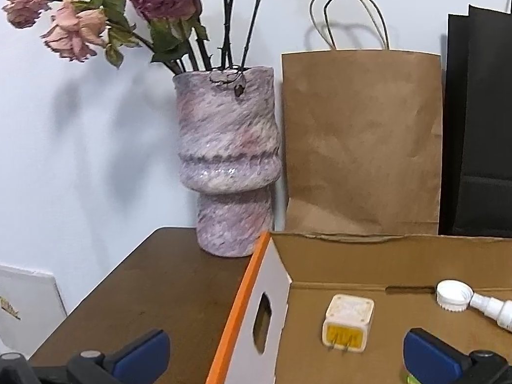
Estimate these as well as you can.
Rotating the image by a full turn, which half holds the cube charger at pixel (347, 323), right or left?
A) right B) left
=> A
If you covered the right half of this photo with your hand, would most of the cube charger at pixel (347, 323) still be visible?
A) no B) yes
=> A
